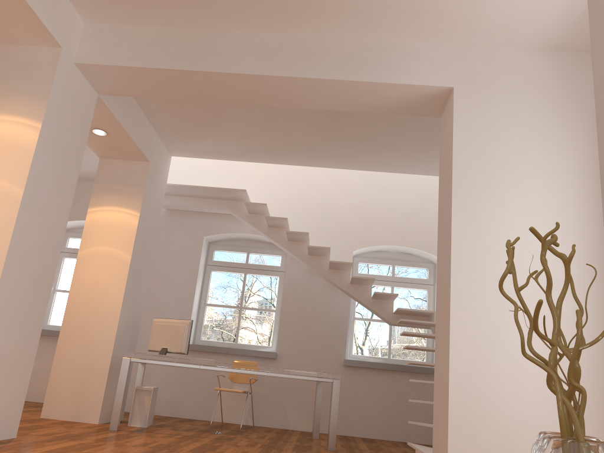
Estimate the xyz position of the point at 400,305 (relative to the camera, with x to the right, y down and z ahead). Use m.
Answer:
(1.82, 1.47, 9.70)

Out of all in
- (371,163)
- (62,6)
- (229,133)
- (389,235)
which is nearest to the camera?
(62,6)

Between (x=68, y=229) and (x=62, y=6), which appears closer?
(x=62, y=6)

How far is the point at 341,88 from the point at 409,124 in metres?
1.51

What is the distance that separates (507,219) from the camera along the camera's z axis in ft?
12.6

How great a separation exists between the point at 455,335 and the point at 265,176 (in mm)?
5191

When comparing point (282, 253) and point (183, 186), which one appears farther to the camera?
point (282, 253)

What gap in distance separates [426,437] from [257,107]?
490cm

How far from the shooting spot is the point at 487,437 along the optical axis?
3418 millimetres

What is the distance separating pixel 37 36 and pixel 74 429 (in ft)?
11.3

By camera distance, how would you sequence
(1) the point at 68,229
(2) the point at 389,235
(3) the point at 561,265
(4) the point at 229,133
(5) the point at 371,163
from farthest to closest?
(1) the point at 68,229 → (2) the point at 389,235 → (5) the point at 371,163 → (4) the point at 229,133 → (3) the point at 561,265

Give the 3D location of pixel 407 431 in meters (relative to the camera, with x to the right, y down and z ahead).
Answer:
(1.44, 2.79, 7.11)

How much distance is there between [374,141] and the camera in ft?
20.1

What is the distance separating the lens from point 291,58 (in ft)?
14.2

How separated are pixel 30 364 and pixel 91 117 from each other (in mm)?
2198

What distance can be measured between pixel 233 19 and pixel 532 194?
2726 millimetres

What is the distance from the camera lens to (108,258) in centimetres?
600

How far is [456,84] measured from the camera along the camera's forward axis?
419cm

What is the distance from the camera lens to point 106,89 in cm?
476

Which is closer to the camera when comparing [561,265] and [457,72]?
[561,265]

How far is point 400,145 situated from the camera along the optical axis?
6148mm

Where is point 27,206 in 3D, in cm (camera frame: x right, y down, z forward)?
(-205, -15, 391)

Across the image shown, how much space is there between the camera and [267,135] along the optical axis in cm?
622
